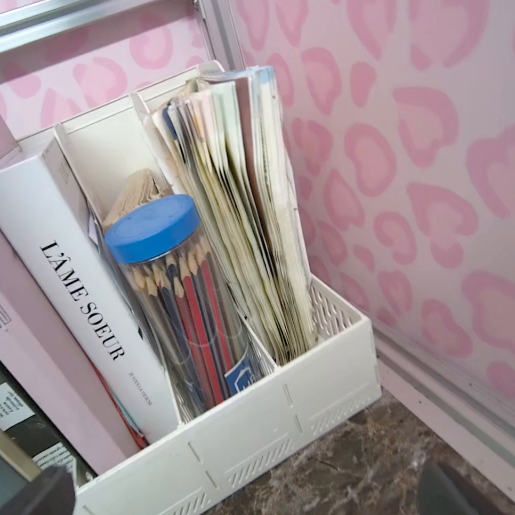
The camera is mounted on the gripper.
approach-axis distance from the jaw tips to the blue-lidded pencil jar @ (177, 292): 0.160 metres
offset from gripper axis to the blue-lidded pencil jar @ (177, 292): 0.047 metres to the left / 0.031 metres down
